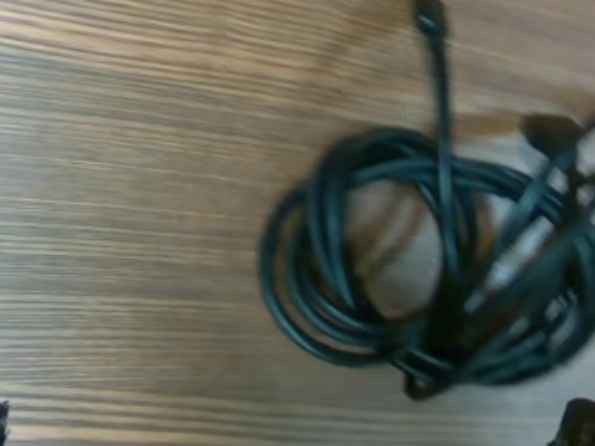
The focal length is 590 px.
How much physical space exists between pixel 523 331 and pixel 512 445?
0.065 metres

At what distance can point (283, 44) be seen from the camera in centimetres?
22.9

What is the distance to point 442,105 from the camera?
9.72 inches

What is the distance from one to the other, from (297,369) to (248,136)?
0.098 m

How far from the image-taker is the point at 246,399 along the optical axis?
240 mm

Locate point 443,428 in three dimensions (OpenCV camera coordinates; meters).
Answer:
(0.067, 0.095, 0.272)

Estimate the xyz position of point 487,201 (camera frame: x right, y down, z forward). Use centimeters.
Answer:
(8.5, -1.0, 26.5)

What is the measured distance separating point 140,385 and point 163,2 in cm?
14.5

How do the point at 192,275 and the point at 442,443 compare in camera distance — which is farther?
the point at 442,443

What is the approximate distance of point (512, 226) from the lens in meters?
0.244

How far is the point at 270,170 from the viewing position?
0.233 metres

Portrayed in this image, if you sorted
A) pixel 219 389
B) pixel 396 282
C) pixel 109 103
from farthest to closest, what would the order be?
pixel 396 282, pixel 219 389, pixel 109 103

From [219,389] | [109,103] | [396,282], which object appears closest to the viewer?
[109,103]

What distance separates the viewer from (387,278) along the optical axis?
0.255m

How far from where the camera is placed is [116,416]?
224 millimetres

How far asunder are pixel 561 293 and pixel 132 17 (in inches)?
8.37

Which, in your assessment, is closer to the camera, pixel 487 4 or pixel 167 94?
pixel 167 94

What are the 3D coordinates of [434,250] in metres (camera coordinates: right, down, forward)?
(0.060, 0.012, 0.260)

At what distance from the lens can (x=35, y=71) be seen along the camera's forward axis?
202 mm

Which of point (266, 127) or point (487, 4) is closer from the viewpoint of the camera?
point (266, 127)

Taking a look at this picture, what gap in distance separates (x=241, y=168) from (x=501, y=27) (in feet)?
0.438

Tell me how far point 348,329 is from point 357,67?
0.105m

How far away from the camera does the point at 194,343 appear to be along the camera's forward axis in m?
0.230
